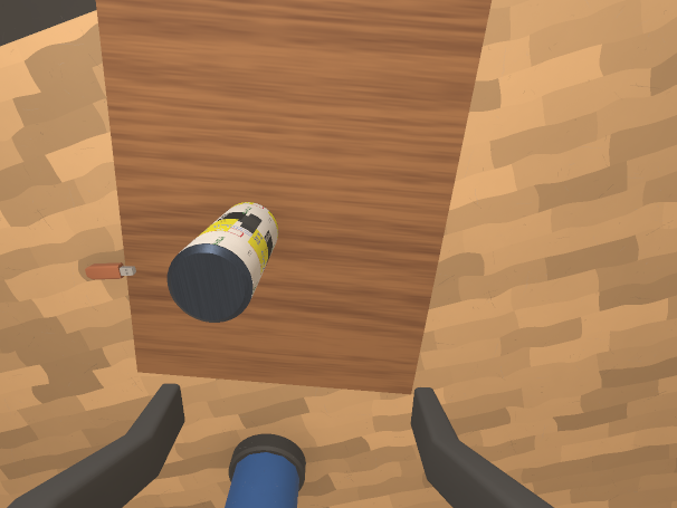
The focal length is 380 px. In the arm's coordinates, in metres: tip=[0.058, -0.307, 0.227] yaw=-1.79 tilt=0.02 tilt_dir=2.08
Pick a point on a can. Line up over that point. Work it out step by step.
Can: at (223, 264)
Spot straight below the gripper: (315, 243)
Gap right in the image ≈ -0.050 m
Gap up in the image ≈ 0.028 m, after correcting for the viewing angle (in raw pixels, the point is below the landing spot)
Image right, in the arm's axes = (cos(yaw), sin(yaw)) = (cos(-1.79), sin(-1.79)) = (-0.217, -0.976)
Image up, in the arm's axes = (-sin(yaw), cos(yaw)) = (0.976, -0.217)
Move = gap right · image right + gap up · image up = -0.050 · (-0.217, -0.976) + 0.028 · (0.976, -0.217) = (0.038, 0.043) m
New position = tip + move = (0.058, -0.307) + (0.038, 0.043) = (0.096, -0.264) m
Length of the move = √(0.038² + 0.043²) = 0.057 m
Lined up already (within 0.02 m)? 0.057 ≥ 0.02, so no
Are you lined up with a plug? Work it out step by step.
Plug: at (110, 270)
Spot straight below the gripper: (315, 243)
Gap right in the image ≈ -0.197 m
Gap up in the image ≈ -0.027 m
Image right, in the arm's axes = (cos(yaw), sin(yaw)) = (cos(-1.79), sin(-1.79)) = (-0.217, -0.976)
Image up, in the arm's axes = (-sin(yaw), cos(yaw)) = (0.976, -0.217)
Move = gap right · image right + gap up · image up = -0.197 · (-0.217, -0.976) + (-0.027) · (0.976, -0.217) = (0.016, 0.198) m
New position = tip + move = (0.058, -0.307) + (0.016, 0.198) = (0.074, -0.109) m
Length of the move = √(0.016² + 0.198²) = 0.199 m
Lined up (within 0.02 m)? 0.199 ≥ 0.02, so no
